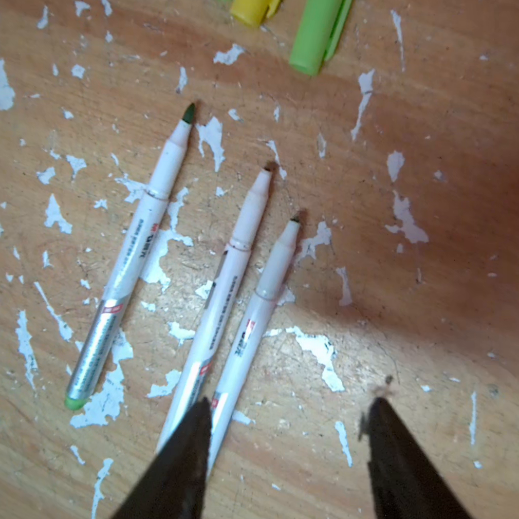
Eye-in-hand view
If the robot grabbed at the view's centre and missed the pen at [149, 213], which way should the next attempt move, right or left?
1) right
2) left
-> 2)
If columns are counted from the image's right edge, is the pen at [149, 213]'s column number minus the yellow cap at [248, 7]'s positive or negative?
1) negative
2) positive
-> 2)
